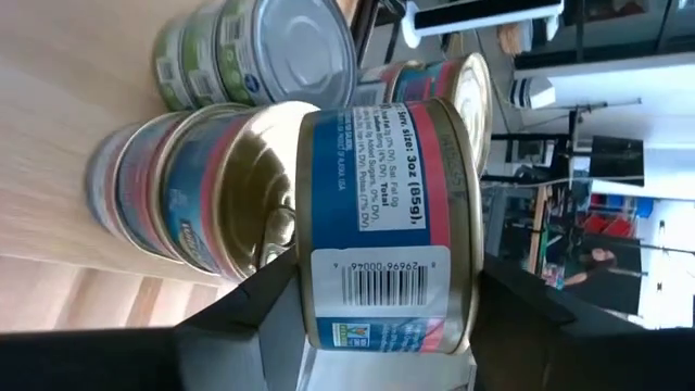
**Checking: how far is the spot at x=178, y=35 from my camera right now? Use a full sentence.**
In this image, the depth of the spot at x=178, y=35 is roughly 206 mm.

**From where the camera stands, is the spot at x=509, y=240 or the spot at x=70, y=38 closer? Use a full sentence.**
Of the spot at x=70, y=38 and the spot at x=509, y=240, the one nearer the lens is the spot at x=70, y=38.

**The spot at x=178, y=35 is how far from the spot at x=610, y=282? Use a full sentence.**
In the real scene, the spot at x=610, y=282 and the spot at x=178, y=35 are separated by 4376 mm, point to point.

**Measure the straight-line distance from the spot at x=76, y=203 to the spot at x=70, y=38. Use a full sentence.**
The straight-line distance between the spot at x=76, y=203 and the spot at x=70, y=38 is 88 mm.

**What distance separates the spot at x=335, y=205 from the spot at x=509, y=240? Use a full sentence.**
The direct distance between the spot at x=335, y=205 and the spot at x=509, y=240 works out to 3187 mm.

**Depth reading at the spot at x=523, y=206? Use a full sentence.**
The picture puts the spot at x=523, y=206 at a depth of 3141 mm.

